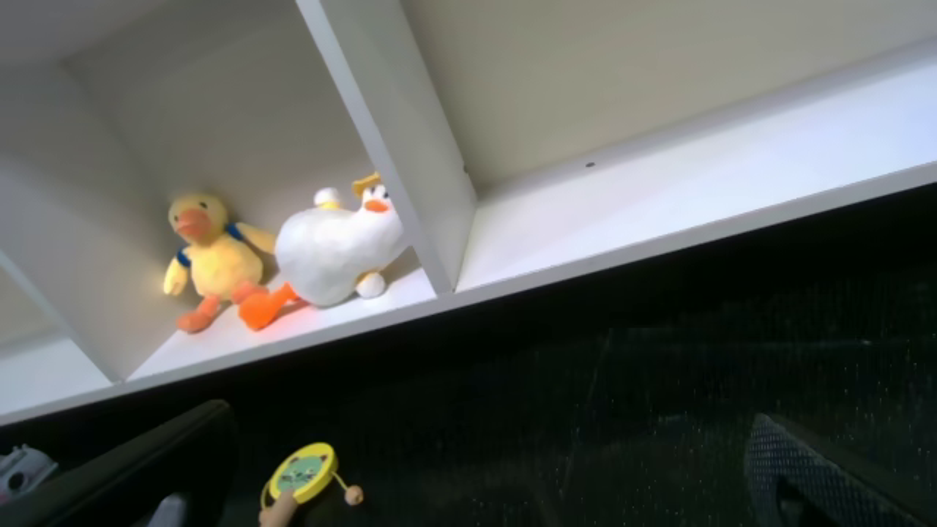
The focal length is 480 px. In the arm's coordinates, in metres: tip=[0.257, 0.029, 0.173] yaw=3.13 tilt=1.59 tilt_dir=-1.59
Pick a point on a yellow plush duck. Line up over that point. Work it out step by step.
Yellow plush duck: at (213, 262)
Spot straight below the gripper: below the picture
Error right in the picture ≈ -0.273 m
Error up in the picture ≈ 0.328 m
Picture right, in the arm's axes = (cos(yaw), sin(yaw)) = (cos(3.13), sin(3.13)) = (-1.000, 0.012)
Picture up, in the arm's axes = (-sin(yaw), cos(yaw)) = (-0.012, -1.000)
Move = error right · picture right + error up · picture up = -0.273 · (-1.000, 0.012) + 0.328 · (-0.012, -1.000) = (0.269, -0.331) m
New position = tip + move = (0.257, 0.029) + (0.269, -0.331) = (0.526, -0.302) m
Distance to move = √(0.269² + (-0.331)²) = 0.427 m
Lined up before the move (within 0.02 m)? 0.427 ≥ 0.02, so no
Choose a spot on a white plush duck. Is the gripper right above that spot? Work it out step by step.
White plush duck: at (336, 251)
Spot straight below the gripper: below the picture
Error right in the picture ≈ -0.120 m
Error up in the picture ≈ 0.245 m
Picture right, in the arm's axes = (cos(yaw), sin(yaw)) = (cos(3.13), sin(3.13)) = (-1.000, 0.012)
Picture up, in the arm's axes = (-sin(yaw), cos(yaw)) = (-0.012, -1.000)
Move = error right · picture right + error up · picture up = -0.120 · (-1.000, 0.012) + 0.245 · (-0.012, -1.000) = (0.117, -0.246) m
New position = tip + move = (0.257, 0.029) + (0.117, -0.246) = (0.374, -0.217) m
Distance to move = √(0.117² + (-0.246)²) = 0.272 m
Lined up (within 0.02 m)? 0.272 ≥ 0.02, so no
